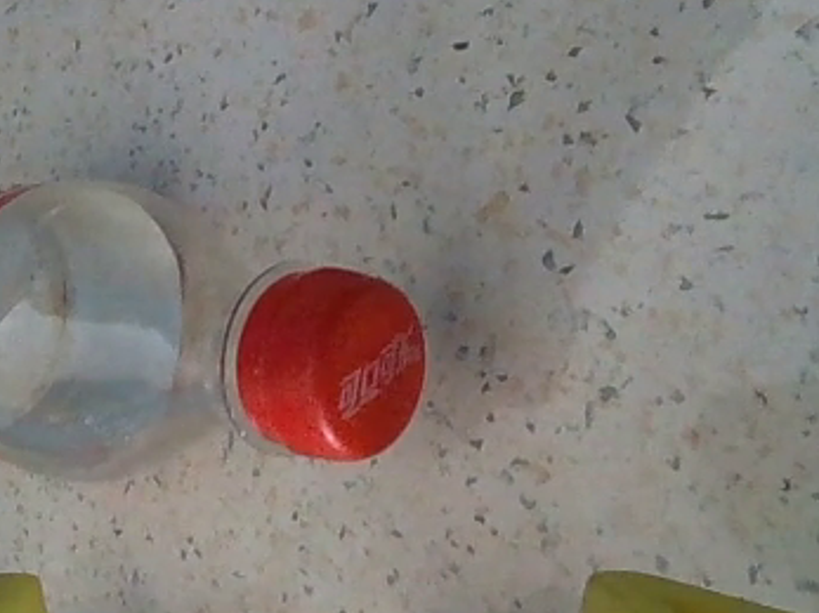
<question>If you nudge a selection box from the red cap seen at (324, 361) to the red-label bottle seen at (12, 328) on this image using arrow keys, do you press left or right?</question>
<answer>left</answer>
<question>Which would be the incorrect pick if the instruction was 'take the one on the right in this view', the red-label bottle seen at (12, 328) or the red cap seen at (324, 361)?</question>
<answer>the red-label bottle</answer>
